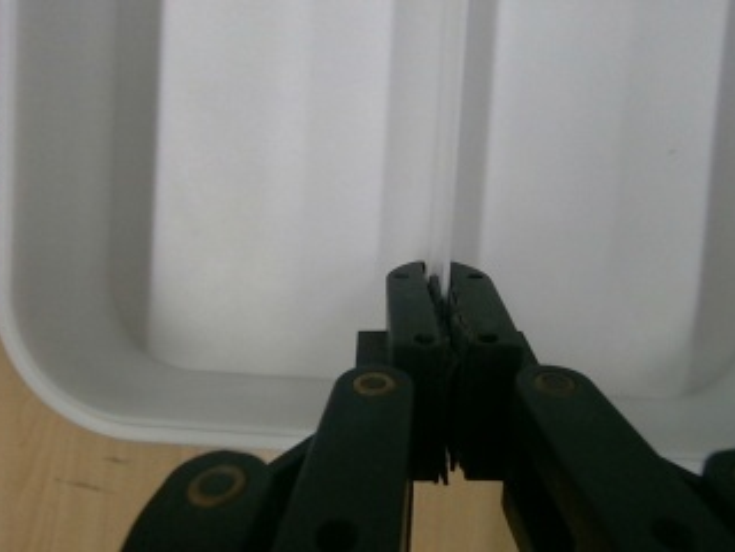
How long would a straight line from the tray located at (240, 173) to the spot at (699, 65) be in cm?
Around 18.0cm.
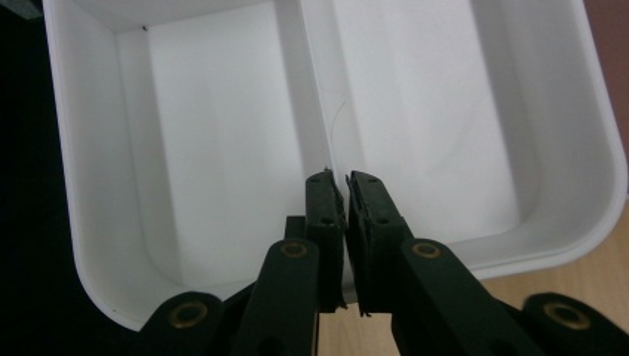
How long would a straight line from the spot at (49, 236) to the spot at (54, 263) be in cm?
Around 2.1cm.
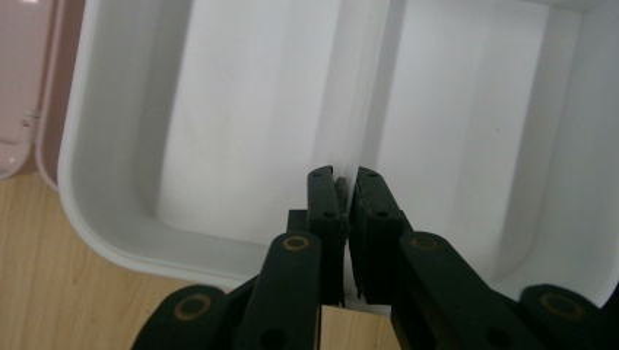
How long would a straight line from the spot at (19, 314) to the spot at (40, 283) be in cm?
Around 3.8cm.
